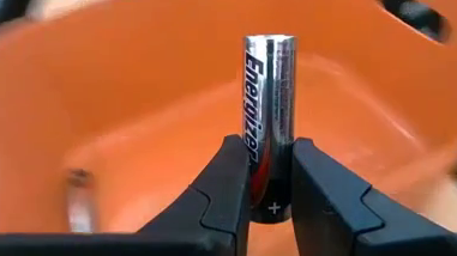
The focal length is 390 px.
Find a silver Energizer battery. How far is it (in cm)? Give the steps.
Pixel: (269, 49)
Endpoints: (266, 221), (270, 35)
Span in the image = √((270 - 266)² + (221 - 35)²) = 186 px
Physical span ≈ 4.7 cm
Depth = focal length · physical span / span in the image = 390 · 4.7 / 186 = 9.9 cm
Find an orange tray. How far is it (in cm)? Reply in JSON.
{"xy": [96, 90], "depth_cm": 21.3}
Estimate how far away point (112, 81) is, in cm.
21.5
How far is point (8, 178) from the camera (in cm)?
16.3
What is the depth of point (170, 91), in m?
0.235
